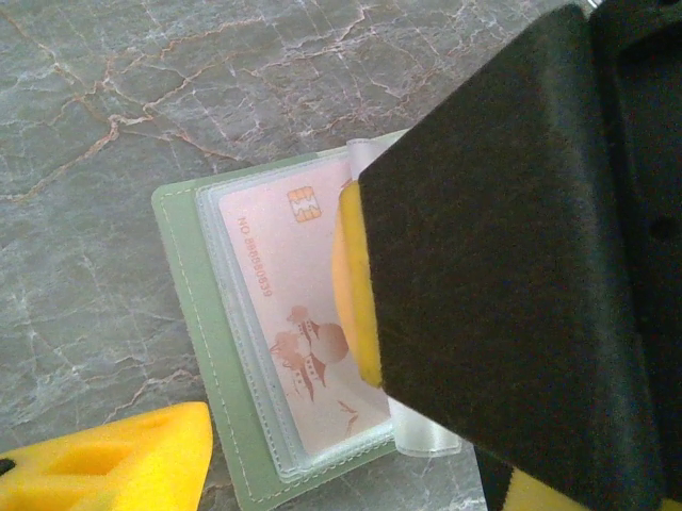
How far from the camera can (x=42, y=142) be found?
0.14 meters

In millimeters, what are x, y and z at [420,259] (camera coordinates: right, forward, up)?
(12, 61, 0)

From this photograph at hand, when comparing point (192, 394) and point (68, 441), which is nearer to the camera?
point (68, 441)

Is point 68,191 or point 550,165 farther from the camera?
point 68,191

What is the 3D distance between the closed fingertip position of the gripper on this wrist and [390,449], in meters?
0.05

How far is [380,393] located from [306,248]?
0.171 ft

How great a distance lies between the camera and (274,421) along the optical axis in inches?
5.25

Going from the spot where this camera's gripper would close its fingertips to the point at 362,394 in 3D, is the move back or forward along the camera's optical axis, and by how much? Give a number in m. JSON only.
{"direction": "forward", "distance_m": 0.038}

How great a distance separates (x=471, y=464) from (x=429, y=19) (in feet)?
0.57

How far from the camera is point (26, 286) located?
132 mm

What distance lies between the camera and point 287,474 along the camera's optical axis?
5.17 inches

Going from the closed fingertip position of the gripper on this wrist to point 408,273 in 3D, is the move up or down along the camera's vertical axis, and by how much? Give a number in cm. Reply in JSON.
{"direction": "up", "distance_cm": 3.2}

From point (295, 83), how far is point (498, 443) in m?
0.14

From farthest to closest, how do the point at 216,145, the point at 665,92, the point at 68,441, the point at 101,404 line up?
the point at 216,145, the point at 101,404, the point at 68,441, the point at 665,92

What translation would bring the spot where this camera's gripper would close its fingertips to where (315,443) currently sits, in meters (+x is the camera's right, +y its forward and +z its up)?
(-0.007, 0.038, -0.024)

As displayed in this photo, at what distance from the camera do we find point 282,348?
0.13 metres

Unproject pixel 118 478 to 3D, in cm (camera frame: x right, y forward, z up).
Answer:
(-3.1, 6.0, -3.2)

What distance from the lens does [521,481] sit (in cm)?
6.8

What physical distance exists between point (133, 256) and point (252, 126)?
2.44 inches

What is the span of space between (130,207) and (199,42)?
0.07 m

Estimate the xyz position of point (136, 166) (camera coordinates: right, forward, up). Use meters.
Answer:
(-0.069, 0.145, 0.031)

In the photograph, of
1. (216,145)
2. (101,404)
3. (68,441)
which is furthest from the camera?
(216,145)

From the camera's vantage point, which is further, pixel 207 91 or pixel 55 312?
pixel 207 91

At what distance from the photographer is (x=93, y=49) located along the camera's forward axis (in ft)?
0.49

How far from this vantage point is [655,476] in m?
0.05

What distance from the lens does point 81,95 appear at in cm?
14.7

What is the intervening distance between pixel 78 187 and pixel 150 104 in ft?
0.13
